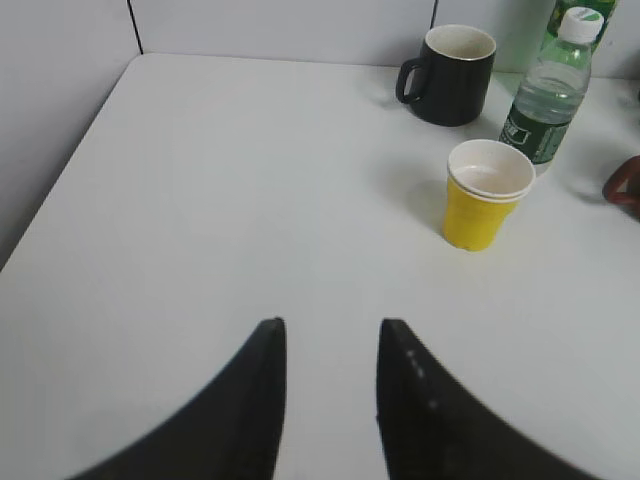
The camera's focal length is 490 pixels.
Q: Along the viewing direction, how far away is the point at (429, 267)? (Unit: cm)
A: roughly 44.1 cm
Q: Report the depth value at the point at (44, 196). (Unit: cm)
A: roughly 56.6 cm
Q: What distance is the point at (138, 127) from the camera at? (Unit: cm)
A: roughly 56.5 cm
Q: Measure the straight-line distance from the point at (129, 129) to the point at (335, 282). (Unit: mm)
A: roughly 310 mm
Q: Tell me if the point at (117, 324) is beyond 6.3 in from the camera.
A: yes
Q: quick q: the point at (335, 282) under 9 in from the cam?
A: no
